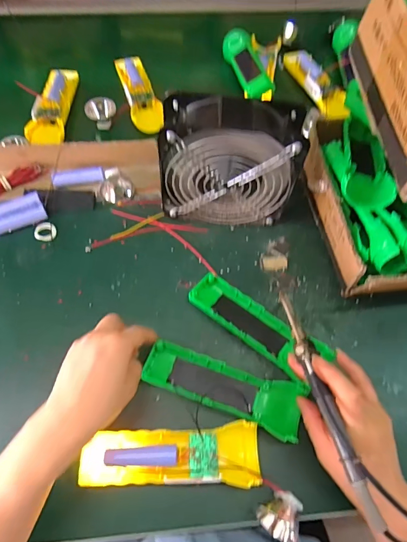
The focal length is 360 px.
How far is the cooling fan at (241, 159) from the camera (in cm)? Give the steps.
Endpoints: (158, 149), (307, 149)
Physical span ≈ 17.1 cm
Span in the image = 307 - 158 = 149 px
Depth = focal length * physical span / span in the image = 360 * 17.1 / 149 = 41.3 cm
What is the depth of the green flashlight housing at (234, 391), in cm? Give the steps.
Endpoints: (149, 351), (300, 417)
Physical span ≈ 16.6 cm
Span in the image = sqrt((300 - 149)^2 + (417 - 351)^2) = 165 px
Depth = focal length * physical span / span in the image = 360 * 16.6 / 165 = 36.2 cm
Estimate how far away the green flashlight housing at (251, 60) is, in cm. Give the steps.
Endpoints: (230, 30), (264, 100)
Physical span ≈ 12.9 cm
Span in the image = sqrt((264 - 230)^2 + (100 - 30)^2) = 78 px
Depth = focal length * physical span / span in the image = 360 * 12.9 / 78 = 59.5 cm
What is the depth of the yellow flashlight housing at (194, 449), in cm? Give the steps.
Endpoints: (80, 454), (258, 454)
Physical span ≈ 16.4 cm
Span in the image = 258 - 80 = 178 px
Depth = focal length * physical span / span in the image = 360 * 16.4 / 178 = 33.2 cm
